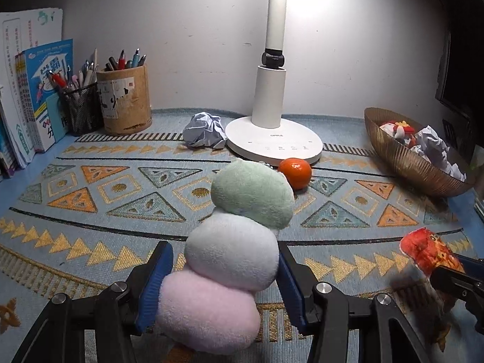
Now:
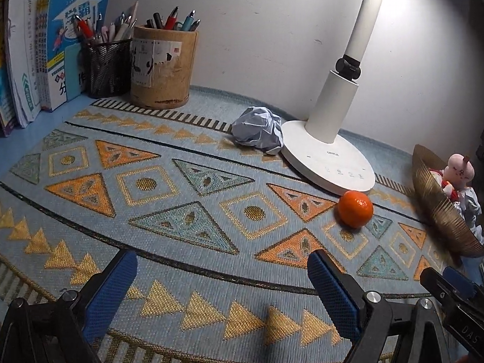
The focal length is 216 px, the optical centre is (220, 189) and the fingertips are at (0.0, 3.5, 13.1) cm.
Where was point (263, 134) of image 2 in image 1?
[206, 133]
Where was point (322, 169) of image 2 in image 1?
[263, 149]
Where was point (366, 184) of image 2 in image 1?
[311, 153]
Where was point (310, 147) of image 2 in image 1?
[252, 135]
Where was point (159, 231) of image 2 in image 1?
[128, 215]
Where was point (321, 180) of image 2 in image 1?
[264, 158]
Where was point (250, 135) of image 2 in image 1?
[197, 136]
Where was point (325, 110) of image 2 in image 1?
[262, 100]
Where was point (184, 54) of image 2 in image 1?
[138, 86]
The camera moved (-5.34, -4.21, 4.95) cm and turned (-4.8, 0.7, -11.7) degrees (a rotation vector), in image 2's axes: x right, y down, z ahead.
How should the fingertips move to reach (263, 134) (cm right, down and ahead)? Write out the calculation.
In image 1: (206, 133)
Lens distortion: small
Corrected for the turn = (206, 133) rotated by (4.8, -0.7, 11.7) degrees = (217, 111)
Shift in x = 217 - 263 = -46 px
Pixels from centre = 217 - 220 = -3 px
Depth = (focal length * move right - pixels from centre * move ahead) / shift = (216 * (-5.34) - (-3) * 4.95) / (-46) = (-1153.44 - (-14.85)) / (-46) = -1138.59 / (-46) = 24.8 cm
Right of the camera ~ 5.2 cm
Down from the camera ~ -6.6 cm
Offset = (right, down, depth) - fingertips = (5.2, -6.6, 24.8) - (0.0, 3.5, 13.1) = (5.2, -10.1, 11.7) cm
Is that point where the fingertips would close? no
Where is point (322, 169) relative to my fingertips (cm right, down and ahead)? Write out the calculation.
In image 1: (263, 149)
Lens distortion: too large to triangulate
Depth by eye ~ 23.1 cm
Right of the camera ~ 12.0 cm
Down from the camera ~ -2.4 cm
Offset = (right, down, depth) - fingertips = (12.0, -2.4, 23.1) - (0.0, 3.5, 13.1) = (12.0, -5.9, 10.0) cm
Is that point where the fingertips would close? no
